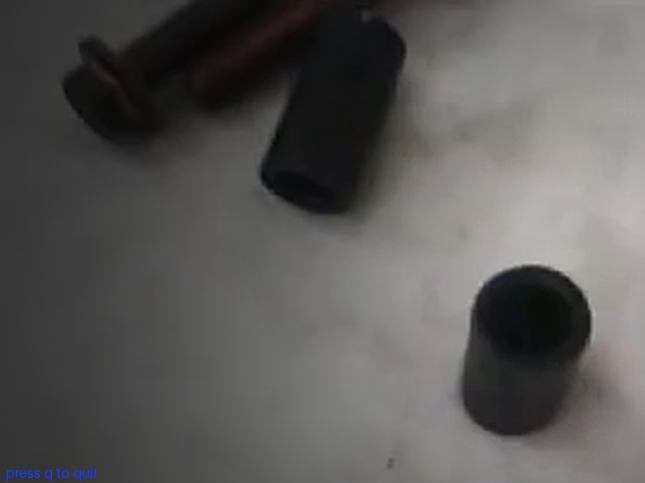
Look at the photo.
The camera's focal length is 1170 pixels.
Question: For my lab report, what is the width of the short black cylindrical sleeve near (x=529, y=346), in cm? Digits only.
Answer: 1.7

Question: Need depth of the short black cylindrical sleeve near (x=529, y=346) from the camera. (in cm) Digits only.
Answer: 18.7

